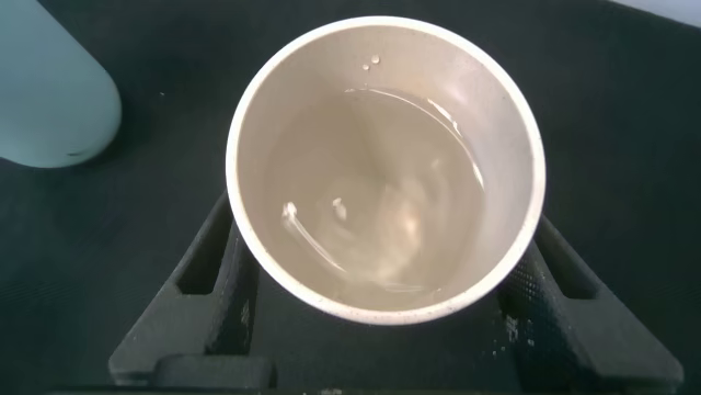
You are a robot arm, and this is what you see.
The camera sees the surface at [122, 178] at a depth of 0.197 meters.
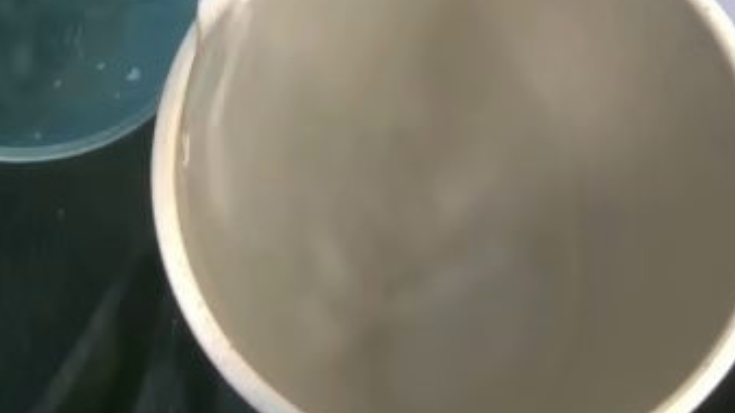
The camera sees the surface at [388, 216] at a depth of 0.122 meters.
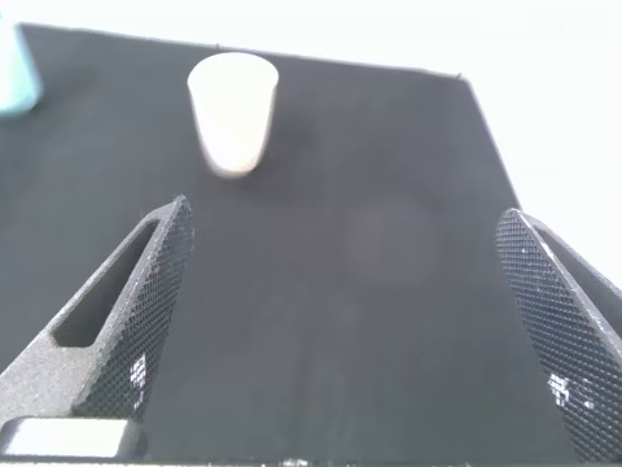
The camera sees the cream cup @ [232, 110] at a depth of 0.391 meters.
